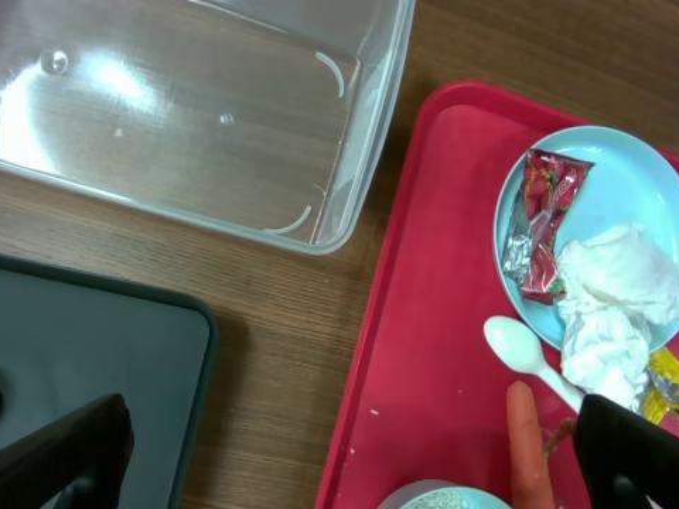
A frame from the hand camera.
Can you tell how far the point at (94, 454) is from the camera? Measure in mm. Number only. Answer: 83
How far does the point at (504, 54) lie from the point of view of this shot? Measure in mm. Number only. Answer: 378
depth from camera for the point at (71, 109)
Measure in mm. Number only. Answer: 321
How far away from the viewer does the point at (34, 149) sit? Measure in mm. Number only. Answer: 314
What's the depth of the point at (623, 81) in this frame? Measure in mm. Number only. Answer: 393
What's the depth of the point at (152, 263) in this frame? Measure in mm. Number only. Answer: 316
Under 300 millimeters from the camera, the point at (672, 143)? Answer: No.
